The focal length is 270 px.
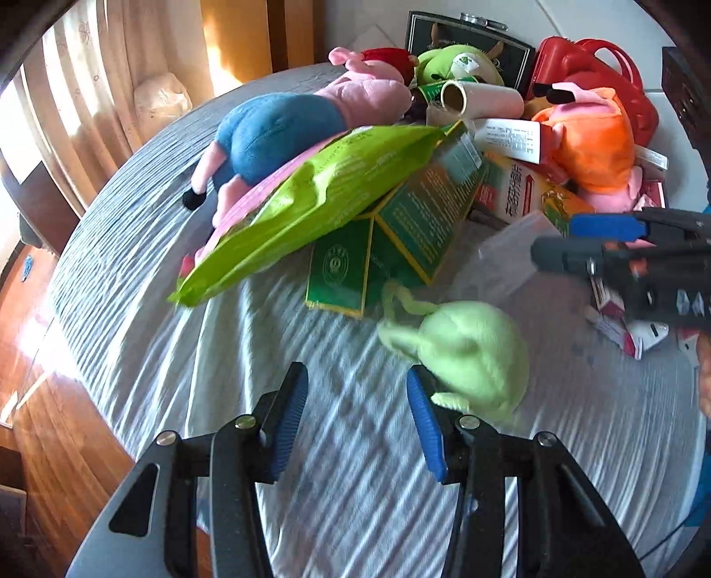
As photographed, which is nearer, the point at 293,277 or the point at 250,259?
the point at 250,259

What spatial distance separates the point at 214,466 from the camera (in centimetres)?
5.5

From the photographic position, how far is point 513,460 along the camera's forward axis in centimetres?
6.2

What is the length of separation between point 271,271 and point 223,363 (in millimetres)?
72

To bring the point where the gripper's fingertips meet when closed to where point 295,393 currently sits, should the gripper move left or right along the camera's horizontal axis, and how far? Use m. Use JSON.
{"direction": "left", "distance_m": 0.022}

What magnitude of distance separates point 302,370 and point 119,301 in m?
0.194

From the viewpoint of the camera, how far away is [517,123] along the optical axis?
18.5 centimetres

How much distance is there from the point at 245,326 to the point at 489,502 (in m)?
0.161

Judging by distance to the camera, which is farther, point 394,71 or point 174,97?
point 174,97

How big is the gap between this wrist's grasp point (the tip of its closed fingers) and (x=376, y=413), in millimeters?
34

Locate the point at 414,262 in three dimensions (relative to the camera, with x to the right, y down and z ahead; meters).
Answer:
(0.033, -0.021, 0.146)

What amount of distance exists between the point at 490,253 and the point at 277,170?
0.451 ft

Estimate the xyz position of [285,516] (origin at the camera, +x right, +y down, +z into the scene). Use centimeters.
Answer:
(-3.8, 11.9, 11.3)

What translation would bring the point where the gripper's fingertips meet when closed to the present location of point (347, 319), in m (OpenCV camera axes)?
(-0.004, -0.023, 0.042)

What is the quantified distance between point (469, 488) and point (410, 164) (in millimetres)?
152

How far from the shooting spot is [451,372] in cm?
10.3

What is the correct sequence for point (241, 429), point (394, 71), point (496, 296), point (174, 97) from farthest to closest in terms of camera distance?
point (174, 97) > point (394, 71) > point (496, 296) > point (241, 429)

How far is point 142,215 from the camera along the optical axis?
22.3cm

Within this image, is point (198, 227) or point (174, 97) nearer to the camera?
point (198, 227)

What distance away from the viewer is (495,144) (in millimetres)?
225

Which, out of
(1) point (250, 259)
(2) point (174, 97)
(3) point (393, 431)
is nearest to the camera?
(1) point (250, 259)

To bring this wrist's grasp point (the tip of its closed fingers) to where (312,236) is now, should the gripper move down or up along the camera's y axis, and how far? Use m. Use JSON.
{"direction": "up", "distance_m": 0.063}

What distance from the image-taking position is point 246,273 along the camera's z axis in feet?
0.369

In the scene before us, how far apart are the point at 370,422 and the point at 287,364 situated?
59 mm

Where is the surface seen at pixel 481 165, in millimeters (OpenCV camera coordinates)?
(110, -118, 199)

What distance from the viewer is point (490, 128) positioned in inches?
8.72

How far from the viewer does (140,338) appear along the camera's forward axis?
0.158 metres
